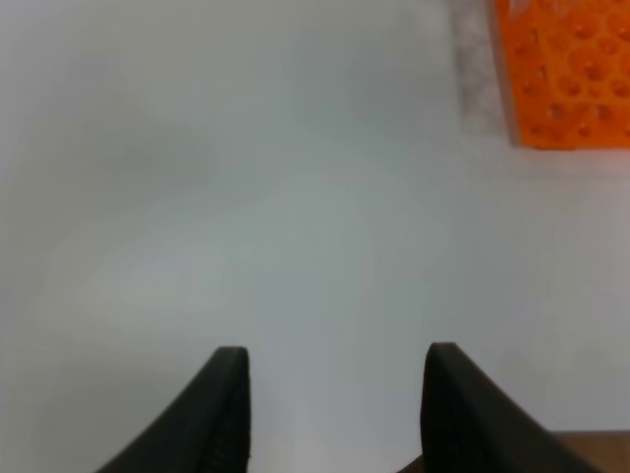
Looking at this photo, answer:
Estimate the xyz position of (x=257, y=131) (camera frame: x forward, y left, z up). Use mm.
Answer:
(295, 28, 50)

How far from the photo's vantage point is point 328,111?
0.991ft

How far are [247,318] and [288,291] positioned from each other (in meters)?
0.02

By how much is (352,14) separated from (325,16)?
1.5 centimetres

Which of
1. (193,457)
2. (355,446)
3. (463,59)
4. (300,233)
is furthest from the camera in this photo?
(463,59)

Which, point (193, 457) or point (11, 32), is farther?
point (11, 32)

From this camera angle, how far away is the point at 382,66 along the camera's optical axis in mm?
316

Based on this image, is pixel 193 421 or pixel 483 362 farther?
pixel 483 362

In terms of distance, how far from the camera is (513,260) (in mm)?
281

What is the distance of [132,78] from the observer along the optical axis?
0.990 feet

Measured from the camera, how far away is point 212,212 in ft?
0.91

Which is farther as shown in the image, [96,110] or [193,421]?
[96,110]

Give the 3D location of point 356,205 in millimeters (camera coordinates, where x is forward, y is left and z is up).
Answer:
(283, -19, 14)

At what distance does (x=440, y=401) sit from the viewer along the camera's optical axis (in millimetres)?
109

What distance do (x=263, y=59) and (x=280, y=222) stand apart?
3.56 inches

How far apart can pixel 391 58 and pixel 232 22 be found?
0.274ft

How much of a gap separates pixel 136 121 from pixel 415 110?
13.5 cm

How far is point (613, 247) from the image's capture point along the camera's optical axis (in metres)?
0.29

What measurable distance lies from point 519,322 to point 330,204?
0.324 ft

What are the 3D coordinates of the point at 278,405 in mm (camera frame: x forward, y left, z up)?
(245, 14, -67)

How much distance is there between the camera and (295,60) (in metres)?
0.31

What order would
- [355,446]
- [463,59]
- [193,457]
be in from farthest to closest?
[463,59]
[355,446]
[193,457]

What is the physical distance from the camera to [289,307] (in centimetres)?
26.2
